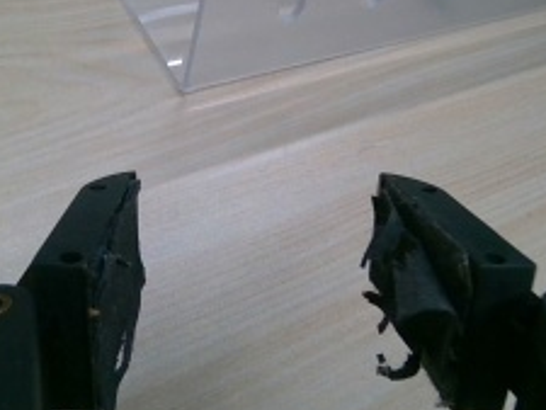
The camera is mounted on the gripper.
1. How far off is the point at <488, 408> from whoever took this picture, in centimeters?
8.3 centimeters
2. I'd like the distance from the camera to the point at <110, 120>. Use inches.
7.0 inches
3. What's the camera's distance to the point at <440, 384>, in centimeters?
8.6 centimeters
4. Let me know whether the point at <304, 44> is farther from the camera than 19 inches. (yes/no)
no
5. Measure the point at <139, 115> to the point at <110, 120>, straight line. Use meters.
0.011 meters
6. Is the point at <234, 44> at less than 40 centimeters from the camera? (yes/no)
yes
